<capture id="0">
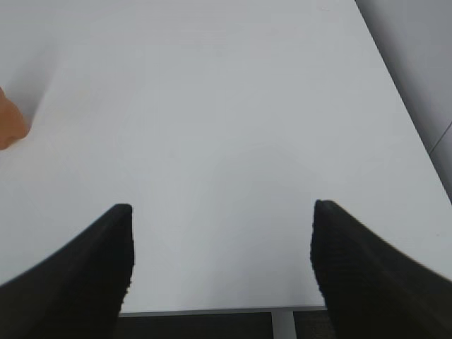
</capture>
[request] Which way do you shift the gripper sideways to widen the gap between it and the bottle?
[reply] Right.
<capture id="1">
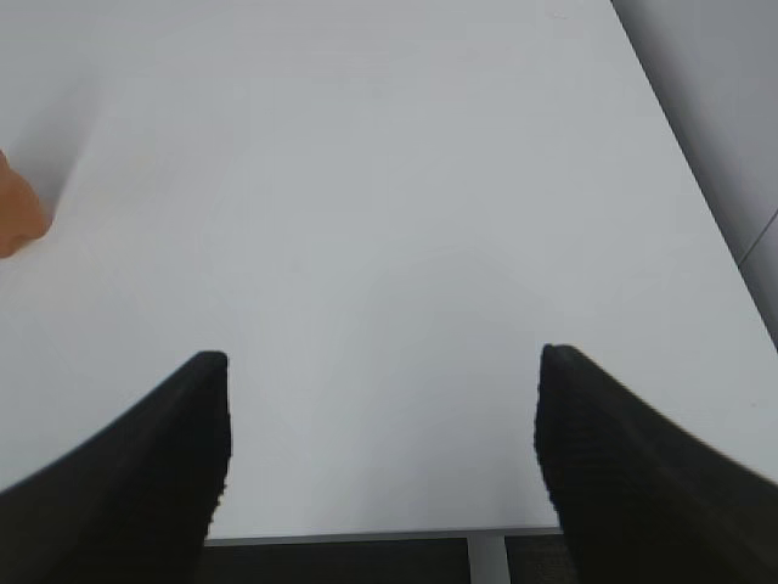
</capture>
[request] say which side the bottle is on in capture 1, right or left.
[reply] Left.
